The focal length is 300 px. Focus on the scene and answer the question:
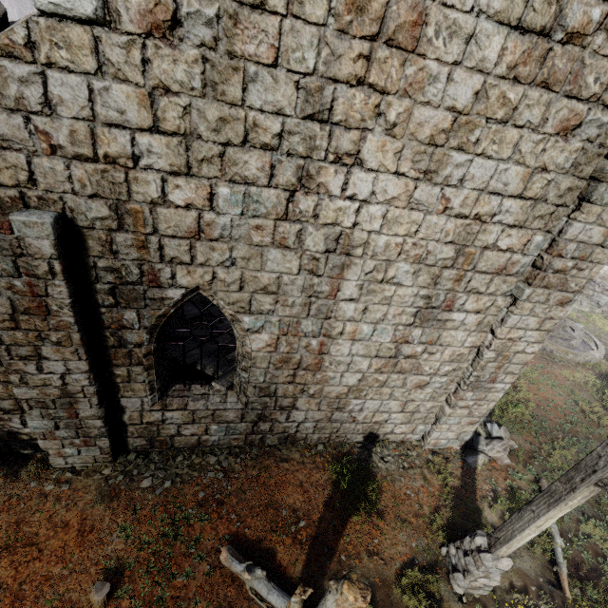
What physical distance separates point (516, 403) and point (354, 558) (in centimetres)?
809

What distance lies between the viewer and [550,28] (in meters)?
3.86

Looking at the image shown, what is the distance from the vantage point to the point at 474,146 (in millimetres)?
4582

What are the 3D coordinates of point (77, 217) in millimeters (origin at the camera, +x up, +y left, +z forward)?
(1248, 3252, 4363)

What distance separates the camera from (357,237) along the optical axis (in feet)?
17.0

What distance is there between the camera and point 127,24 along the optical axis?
3314 mm

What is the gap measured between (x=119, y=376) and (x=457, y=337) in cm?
729

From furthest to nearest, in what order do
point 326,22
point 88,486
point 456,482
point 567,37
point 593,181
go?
point 456,482, point 88,486, point 593,181, point 567,37, point 326,22

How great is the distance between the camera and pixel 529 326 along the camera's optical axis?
21.5 ft

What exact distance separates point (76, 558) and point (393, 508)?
6.63 meters

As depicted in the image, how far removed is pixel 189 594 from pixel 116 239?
640 centimetres

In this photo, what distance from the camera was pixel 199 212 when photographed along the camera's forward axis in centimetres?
459

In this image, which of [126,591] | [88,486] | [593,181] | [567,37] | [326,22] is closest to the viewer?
[326,22]

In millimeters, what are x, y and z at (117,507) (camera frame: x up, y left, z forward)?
(-4362, 3996, 6508)

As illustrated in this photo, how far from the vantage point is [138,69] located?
355 centimetres

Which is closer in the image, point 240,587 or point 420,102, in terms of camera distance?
point 420,102

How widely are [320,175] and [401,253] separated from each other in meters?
2.04

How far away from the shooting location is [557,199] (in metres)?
5.26

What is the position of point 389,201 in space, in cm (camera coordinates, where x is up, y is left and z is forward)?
(165, -138, 492)

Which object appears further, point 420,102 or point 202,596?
point 202,596

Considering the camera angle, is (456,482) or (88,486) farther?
(456,482)

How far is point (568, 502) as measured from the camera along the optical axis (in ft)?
15.1

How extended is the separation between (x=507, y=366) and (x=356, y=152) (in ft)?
20.2
